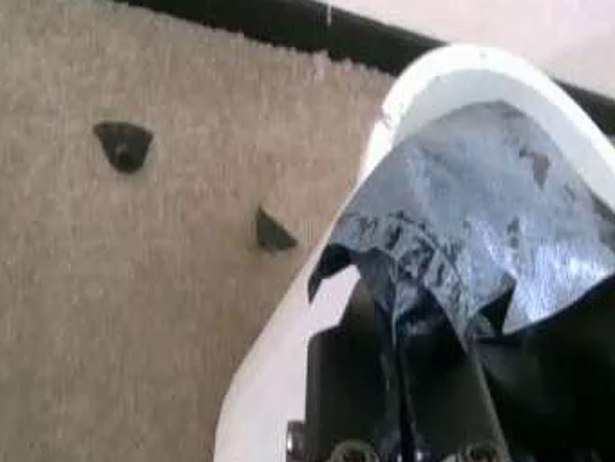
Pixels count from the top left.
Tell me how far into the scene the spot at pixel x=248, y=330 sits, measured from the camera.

0.516 m

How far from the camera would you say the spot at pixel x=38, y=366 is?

0.423 m

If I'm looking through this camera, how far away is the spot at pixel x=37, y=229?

0.460 m

